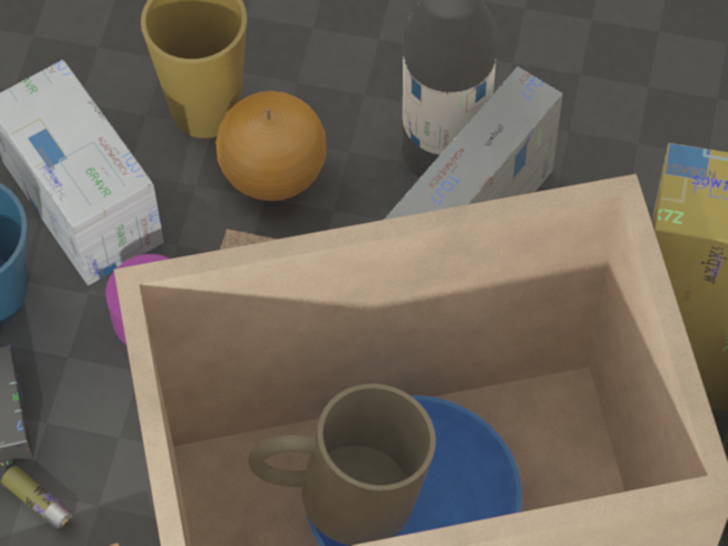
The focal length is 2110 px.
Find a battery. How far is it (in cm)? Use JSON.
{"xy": [36, 498], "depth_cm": 132.9}
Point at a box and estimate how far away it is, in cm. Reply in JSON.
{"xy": [77, 172], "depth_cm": 137.0}
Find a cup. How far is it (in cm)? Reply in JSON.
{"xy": [197, 37], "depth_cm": 145.7}
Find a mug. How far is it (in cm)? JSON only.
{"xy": [365, 450], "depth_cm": 130.6}
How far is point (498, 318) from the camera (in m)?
1.294
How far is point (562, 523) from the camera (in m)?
1.097
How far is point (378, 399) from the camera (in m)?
1.256
